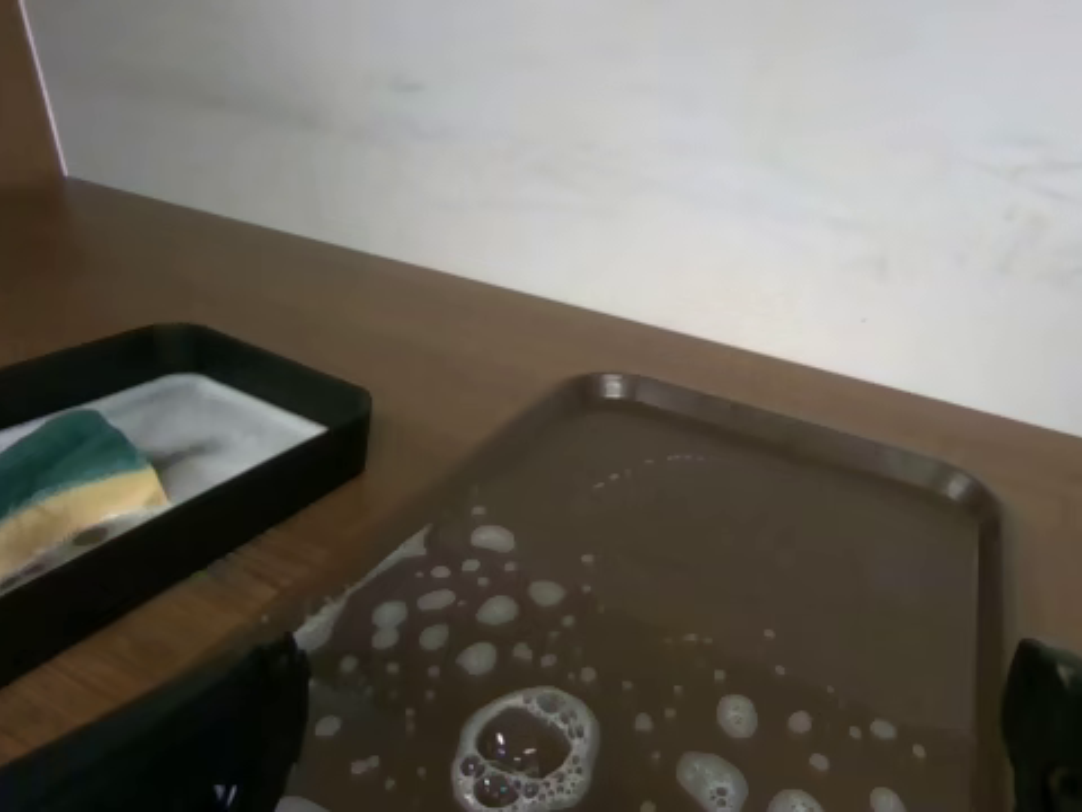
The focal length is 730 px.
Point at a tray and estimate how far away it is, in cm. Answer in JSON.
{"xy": [765, 549], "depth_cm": 40.3}
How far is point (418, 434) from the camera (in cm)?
46.9
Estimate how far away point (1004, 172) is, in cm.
51.9
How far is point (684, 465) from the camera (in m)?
0.470
